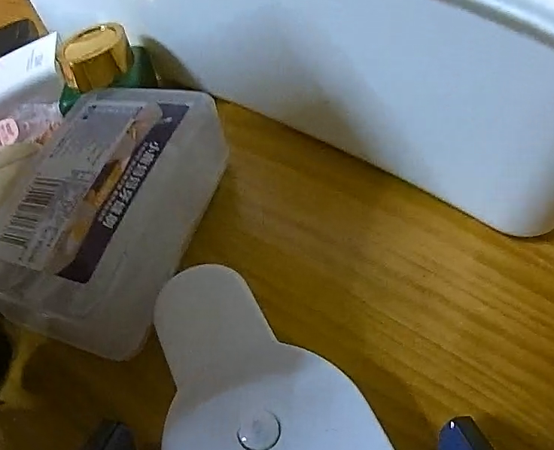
(1) Pick the nearer of pixel x=506, y=159 and pixel x=344, y=232.
Solution: pixel x=506, y=159
(2) What distance separates pixel x=100, y=155 from the camera (millimetres)? Roughly is fine. Write numbers in words.
Solution: one hundred forty millimetres
(3) Could you estimate how far pixel x=262, y=101 is from the camera (millimetres)? Roughly is fine. Write numbers in words.
Solution: one hundred seventy-nine millimetres
